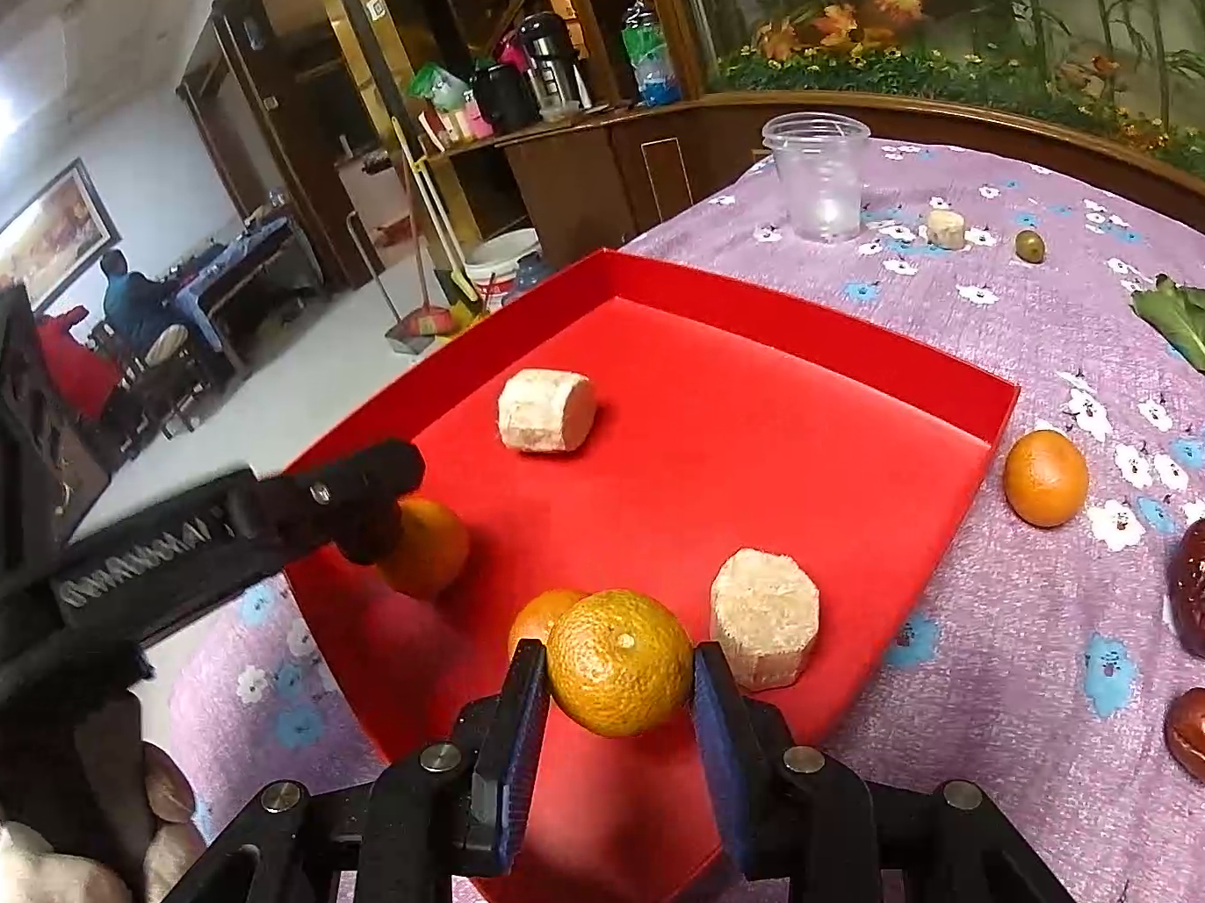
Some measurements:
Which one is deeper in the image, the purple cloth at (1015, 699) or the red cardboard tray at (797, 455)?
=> red cardboard tray
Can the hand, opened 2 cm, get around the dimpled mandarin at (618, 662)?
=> no
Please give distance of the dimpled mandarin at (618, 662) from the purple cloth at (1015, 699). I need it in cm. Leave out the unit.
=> 12.3
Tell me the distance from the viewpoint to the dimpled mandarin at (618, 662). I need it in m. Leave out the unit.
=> 0.106
